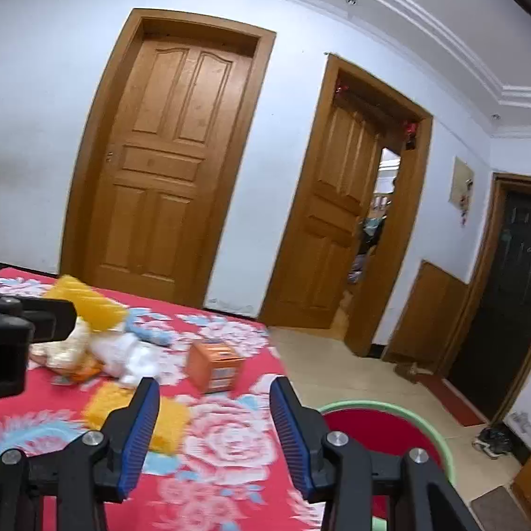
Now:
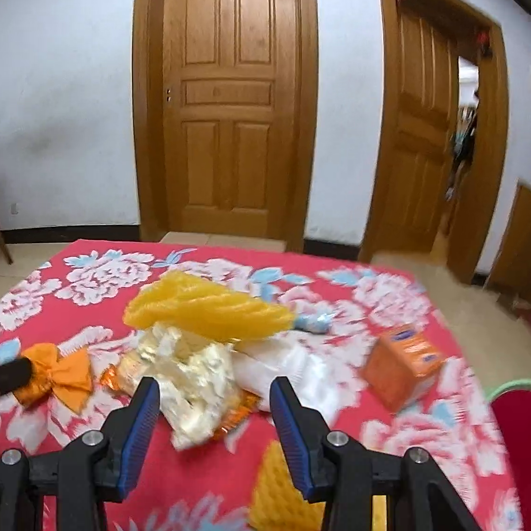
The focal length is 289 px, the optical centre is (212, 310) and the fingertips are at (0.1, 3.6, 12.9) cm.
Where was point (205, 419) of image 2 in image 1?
[66, 354]
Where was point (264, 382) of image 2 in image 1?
[107, 353]
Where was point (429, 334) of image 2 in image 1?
[256, 359]
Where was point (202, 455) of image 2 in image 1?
[67, 390]
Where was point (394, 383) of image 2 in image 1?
[201, 372]
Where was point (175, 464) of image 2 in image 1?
[50, 391]
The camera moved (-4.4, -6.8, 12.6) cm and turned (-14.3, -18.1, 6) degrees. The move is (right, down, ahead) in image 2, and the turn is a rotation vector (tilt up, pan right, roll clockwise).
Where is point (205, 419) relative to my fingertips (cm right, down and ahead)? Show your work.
Same point in image 1: (66, 354)
Lens distortion: large, but it has little effect on this depth
Without the rotation = (66, 354) rotated by (14.3, 18.1, -6) degrees = (170, 289)
Parallax in y = 289 - 419 = -130 px
Pixels from centre = 289 - 310 = -21 px
Depth = (focal length * move down - pixels from centre * move ahead) / parallax = (289 * (-6.8) - (-21) * 12.6) / (-130) = (-1965.2 - (-264.6)) / (-130) = -1700.6 / (-130) = 13.1 cm
Right of the camera ≈ -0.3 cm
Down from the camera ≈ 5.2 cm
Offset = (right, down, depth) - fingertips = (-0.3, 5.2, 13.1) - (0.1, 3.6, 12.9) = (-0.4, 1.6, 0.2) cm
Is that point where the fingertips would close? maybe
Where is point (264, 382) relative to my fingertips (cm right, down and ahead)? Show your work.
Same point in image 1: (107, 353)
Lens distortion: small
Without the rotation = (107, 353) rotated by (14.3, 18.1, -6) degrees = (204, 285)
Parallax in y = 285 - 382 = -97 px
Pixels from centre = 285 - 310 = -25 px
Depth = (focal length * move down - pixels from centre * move ahead) / parallax = (289 * (-6.8) - (-25) * 12.6) / (-97) = (-1965.2 - (-315)) / (-97) = -1650.2 / (-97) = 17.0 cm
Right of the camera = (x - centre x) * depth / focal length = (264 - 212) * 17.0 / 289 = 3.1 cm
Down from the camera = (y - centre y) * depth / focal length = (382 - 310) * 17.0 / 289 = 4.2 cm
Offset = (right, down, depth) - fingertips = (3.1, 4.2, 17.0) - (0.1, 3.6, 12.9) = (3.0, 0.6, 4.1) cm
Is that point where the fingertips would close? no
